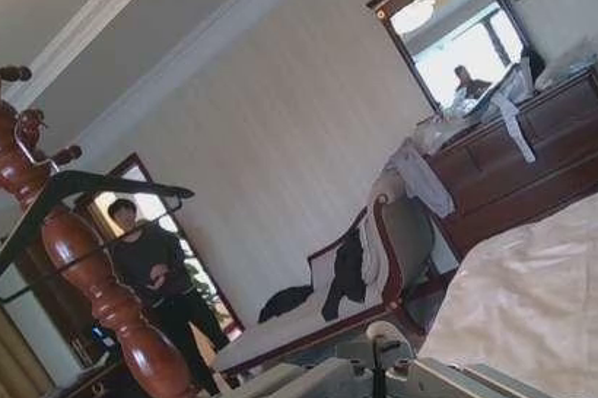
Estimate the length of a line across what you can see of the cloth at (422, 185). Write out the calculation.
Real size ≈ 48.3 cm
Edge pixels: (397, 150), (445, 217)
Apparent size = √((445 - 397)² + (217 - 150)²) = 82 px
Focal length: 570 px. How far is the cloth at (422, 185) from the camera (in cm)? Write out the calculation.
Distance from the camera = focal length × real size / apparent size = 570 × 48.3 / 82 = 335.7 cm
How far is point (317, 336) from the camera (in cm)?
364.3
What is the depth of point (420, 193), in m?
3.341
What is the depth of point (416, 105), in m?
3.735
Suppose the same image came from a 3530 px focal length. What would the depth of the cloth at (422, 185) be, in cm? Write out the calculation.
Distance from the camera = focal length × real size / apparent size = 3530 × 48.3 / 82 = 2079.3 cm
